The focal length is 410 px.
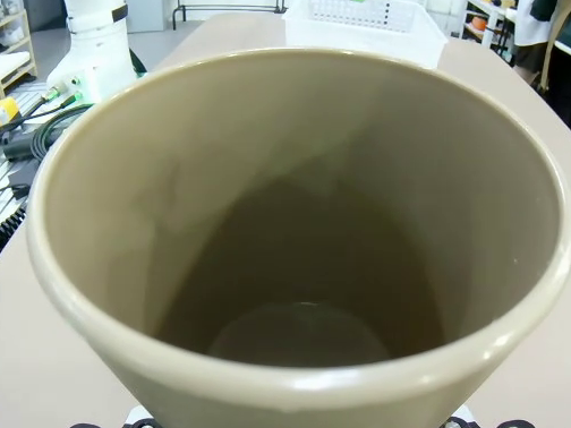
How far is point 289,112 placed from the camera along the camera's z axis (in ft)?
0.39

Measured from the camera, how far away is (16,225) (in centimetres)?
43.9

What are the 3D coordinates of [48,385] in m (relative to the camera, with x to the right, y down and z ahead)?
(-0.132, 0.092, 0.187)

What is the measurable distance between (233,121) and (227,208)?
2.9 centimetres

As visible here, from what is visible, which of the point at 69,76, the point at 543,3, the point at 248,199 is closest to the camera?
the point at 248,199

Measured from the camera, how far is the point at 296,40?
1.417 feet

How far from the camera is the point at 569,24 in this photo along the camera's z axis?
1.24 meters

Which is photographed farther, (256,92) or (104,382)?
(104,382)

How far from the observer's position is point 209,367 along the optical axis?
4.3 cm

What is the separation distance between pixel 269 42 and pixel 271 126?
0.57m

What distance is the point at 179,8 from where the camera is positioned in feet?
11.28

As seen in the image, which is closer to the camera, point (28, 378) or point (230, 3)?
point (28, 378)

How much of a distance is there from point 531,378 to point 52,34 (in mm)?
4712

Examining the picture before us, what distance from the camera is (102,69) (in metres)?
0.67

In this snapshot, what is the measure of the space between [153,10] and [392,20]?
3.17 meters

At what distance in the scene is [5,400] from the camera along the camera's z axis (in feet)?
0.57

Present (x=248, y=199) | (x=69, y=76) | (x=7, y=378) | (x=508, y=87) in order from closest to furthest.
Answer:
(x=248, y=199) < (x=7, y=378) < (x=508, y=87) < (x=69, y=76)

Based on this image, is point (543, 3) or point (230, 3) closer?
point (543, 3)

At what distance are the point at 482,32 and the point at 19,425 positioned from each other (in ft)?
10.05

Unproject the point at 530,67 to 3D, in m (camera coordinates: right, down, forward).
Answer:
(1.219, -0.761, 1.724)

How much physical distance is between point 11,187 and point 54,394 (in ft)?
1.55

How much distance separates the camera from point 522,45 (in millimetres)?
1719

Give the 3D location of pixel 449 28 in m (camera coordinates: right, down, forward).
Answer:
(1.495, -1.741, 3.352)
